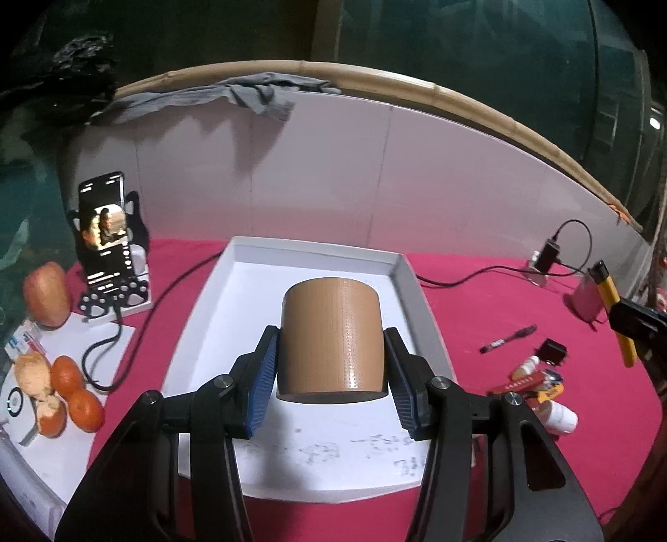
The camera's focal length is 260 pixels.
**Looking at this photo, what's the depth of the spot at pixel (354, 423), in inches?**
It's about 7.9 in away.

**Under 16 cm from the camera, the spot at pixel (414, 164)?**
No

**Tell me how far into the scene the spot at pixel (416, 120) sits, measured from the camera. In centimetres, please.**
The camera is 32.1 cm from the spot at pixel (416, 120).

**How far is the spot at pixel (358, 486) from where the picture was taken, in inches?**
It's 6.0 in away.

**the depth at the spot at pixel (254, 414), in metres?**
It's about 0.068 m away.

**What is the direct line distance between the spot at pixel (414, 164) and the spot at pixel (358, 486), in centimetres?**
41.7 cm or so.

